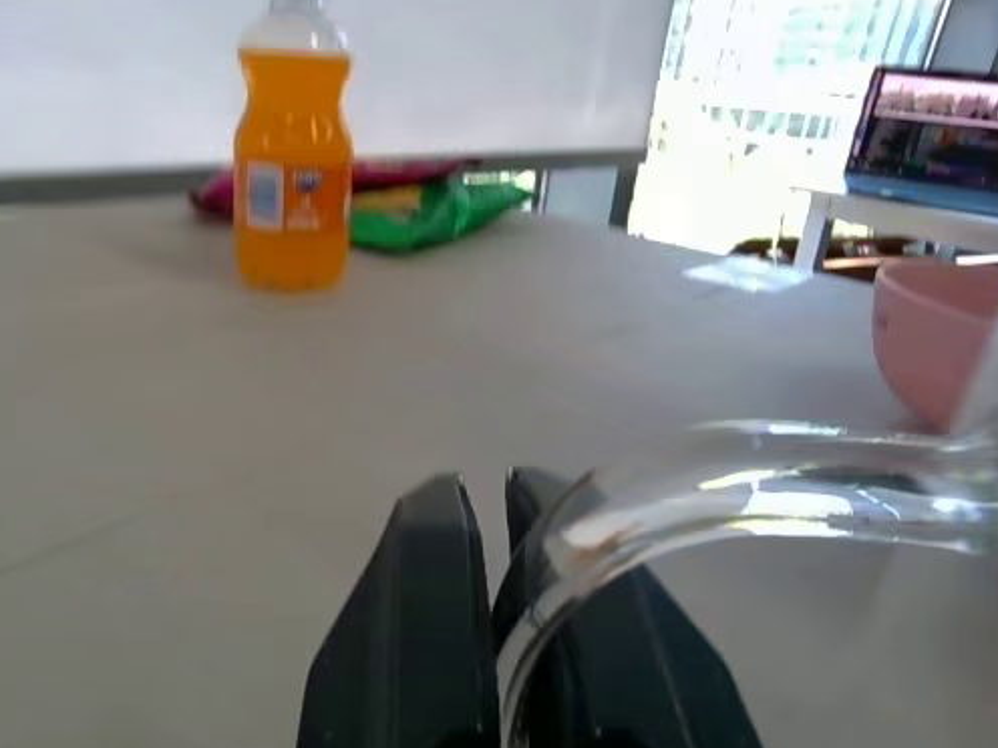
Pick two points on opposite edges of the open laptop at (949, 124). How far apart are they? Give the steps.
Real size ≈ 20.2 cm
Edge pixels: (940, 207), (956, 73)
Size in pixels = √((956 − 940)² + (207 − 73)²) = 135 px
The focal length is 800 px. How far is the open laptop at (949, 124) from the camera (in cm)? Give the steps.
Depth = focal length × real size ÷ size in pixels = 800 × 20.2 ÷ 135 = 119.7 cm
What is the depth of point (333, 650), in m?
0.07
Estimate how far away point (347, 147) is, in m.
0.41
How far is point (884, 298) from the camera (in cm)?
29.6
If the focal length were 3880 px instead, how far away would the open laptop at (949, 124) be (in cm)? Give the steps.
Depth = focal length × real size ÷ size in pixels = 3880 × 20.2 ÷ 135 = 580.6 cm
